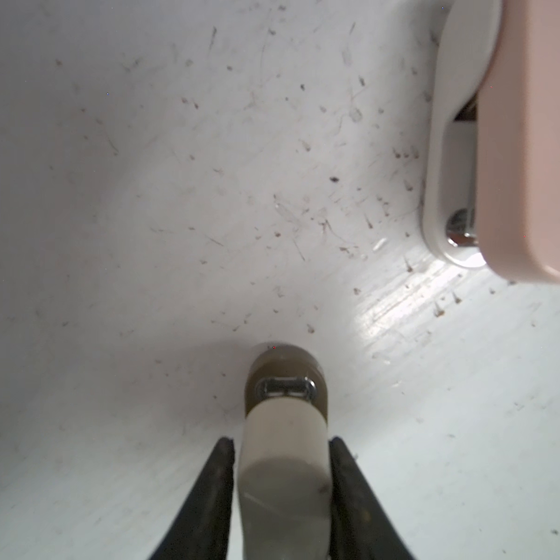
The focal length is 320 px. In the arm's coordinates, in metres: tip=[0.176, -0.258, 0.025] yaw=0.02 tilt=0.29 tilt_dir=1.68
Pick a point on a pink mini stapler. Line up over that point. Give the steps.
Pink mini stapler: pixel (558, 145)
Going straight down, the gripper lands at: (274, 455)
Offset right in the picture ≈ 0.054 m
Offset up in the picture ≈ 0.078 m
Picture right, in the arm's axes = (cos(yaw), sin(yaw)) = (cos(0.02), sin(0.02)) = (1.000, 0.020)
Picture up, in the arm's axes = (-sin(yaw), cos(yaw)) = (-0.020, 1.000)
Move = offset right × picture right + offset up × picture up = 0.054 × (1.000, 0.020) + 0.078 × (-0.020, 1.000) = (0.052, 0.079) m
Goal = tip + move = (0.176, -0.258) + (0.052, 0.079) = (0.228, -0.179) m
Length of the move = √(0.052² + 0.079²) = 0.095 m
Already lined up (within 0.02 m)? 0.095 ≥ 0.02, so no
